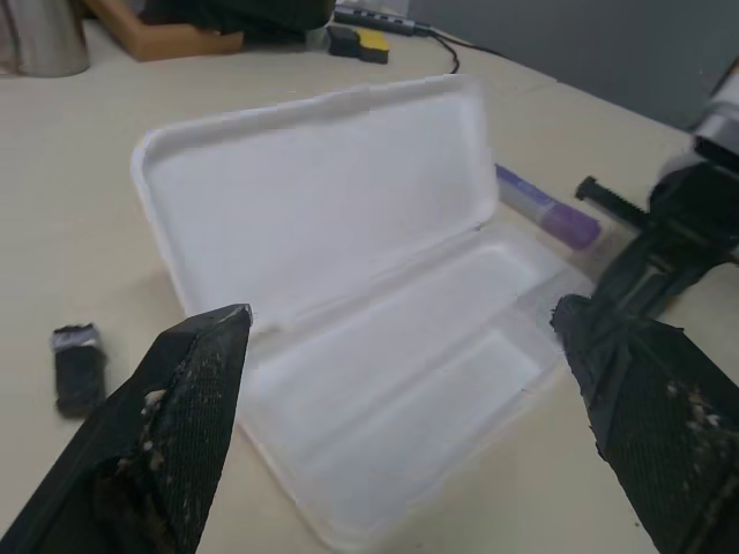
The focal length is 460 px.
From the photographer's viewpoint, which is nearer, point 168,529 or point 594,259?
point 168,529

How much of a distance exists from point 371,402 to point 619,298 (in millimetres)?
149

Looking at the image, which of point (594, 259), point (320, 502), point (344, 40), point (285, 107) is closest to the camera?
point (320, 502)

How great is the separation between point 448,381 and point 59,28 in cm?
39.2

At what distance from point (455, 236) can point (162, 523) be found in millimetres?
254

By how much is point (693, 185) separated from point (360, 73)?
0.376 metres

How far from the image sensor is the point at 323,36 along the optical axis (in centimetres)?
53.9

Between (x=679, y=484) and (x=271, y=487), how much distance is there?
136 millimetres

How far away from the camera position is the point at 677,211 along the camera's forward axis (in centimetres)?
23.2

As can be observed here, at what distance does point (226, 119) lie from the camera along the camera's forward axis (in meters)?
0.196

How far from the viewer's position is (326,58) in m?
0.515

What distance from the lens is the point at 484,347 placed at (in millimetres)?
229

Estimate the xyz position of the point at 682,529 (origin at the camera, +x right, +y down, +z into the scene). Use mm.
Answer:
(45, 36, 64)

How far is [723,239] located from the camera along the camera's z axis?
21.8 centimetres

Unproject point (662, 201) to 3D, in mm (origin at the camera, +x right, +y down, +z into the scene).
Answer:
(156, -42, 239)

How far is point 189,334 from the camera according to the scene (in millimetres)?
77

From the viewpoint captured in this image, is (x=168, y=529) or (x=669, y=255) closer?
(x=168, y=529)

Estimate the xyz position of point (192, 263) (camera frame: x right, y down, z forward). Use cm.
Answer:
(-7.8, -0.7, 20.0)

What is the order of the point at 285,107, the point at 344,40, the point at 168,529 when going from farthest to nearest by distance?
the point at 344,40 > the point at 285,107 > the point at 168,529

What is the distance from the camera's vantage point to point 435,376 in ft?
0.695

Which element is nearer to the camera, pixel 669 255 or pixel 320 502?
pixel 320 502

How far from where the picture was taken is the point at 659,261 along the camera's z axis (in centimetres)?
23.5

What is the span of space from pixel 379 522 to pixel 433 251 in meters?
0.156
